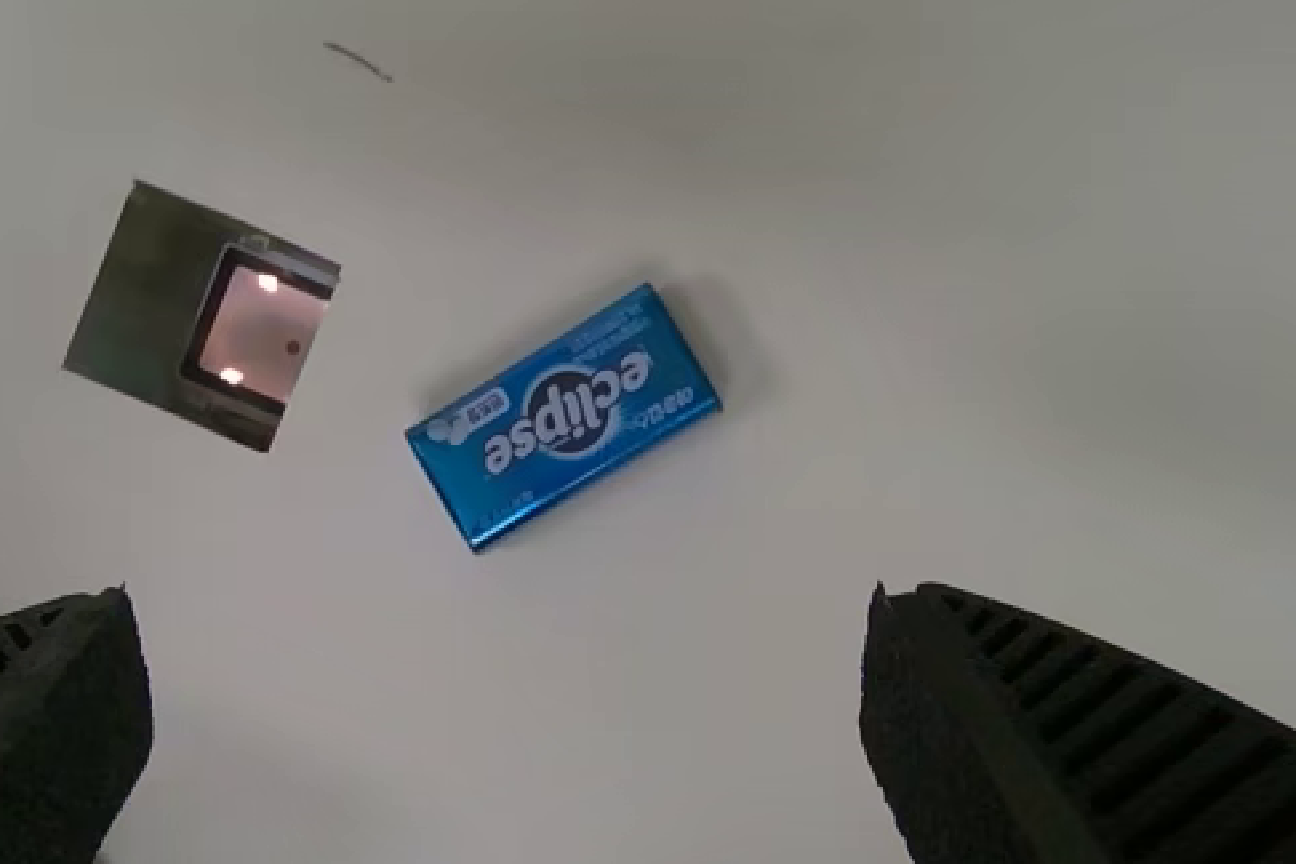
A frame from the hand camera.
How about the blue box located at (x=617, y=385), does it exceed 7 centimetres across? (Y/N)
N
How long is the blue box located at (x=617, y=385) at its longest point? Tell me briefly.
Maybe 7.5 centimetres.
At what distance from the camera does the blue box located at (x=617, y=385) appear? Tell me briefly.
Approximately 27.4 centimetres.
